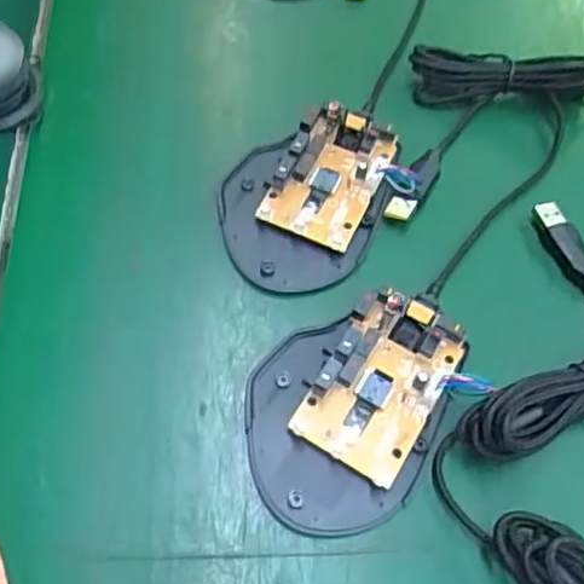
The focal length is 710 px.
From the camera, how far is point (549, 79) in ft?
1.20

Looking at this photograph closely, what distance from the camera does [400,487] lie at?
0.881ft

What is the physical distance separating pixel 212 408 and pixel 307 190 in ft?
0.37

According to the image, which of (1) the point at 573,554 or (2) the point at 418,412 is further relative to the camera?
(2) the point at 418,412

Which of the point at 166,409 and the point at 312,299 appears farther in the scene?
the point at 312,299

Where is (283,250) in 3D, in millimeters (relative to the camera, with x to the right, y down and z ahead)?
(-4, -18, 318)

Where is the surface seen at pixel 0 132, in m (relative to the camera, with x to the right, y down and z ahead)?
(-0.143, -0.078, 0.335)

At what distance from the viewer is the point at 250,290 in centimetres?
30.8

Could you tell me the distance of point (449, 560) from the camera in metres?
0.26

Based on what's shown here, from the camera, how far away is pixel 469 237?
33.2 cm

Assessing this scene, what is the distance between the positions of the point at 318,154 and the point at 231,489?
161mm

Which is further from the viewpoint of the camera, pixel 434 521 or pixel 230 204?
pixel 230 204

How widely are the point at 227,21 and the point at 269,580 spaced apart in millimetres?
293

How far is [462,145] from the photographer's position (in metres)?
0.36

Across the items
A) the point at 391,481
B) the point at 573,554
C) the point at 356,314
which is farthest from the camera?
the point at 356,314

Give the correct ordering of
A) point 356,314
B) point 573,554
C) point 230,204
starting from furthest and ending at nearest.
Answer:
point 230,204
point 356,314
point 573,554

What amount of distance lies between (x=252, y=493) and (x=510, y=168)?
0.20 metres

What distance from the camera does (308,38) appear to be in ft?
1.33

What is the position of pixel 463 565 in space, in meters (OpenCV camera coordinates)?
(0.061, 0.099, 0.261)

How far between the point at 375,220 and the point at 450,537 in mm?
141

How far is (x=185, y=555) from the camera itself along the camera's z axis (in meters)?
0.25

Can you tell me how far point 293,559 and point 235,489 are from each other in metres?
0.03

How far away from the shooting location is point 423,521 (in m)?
0.27
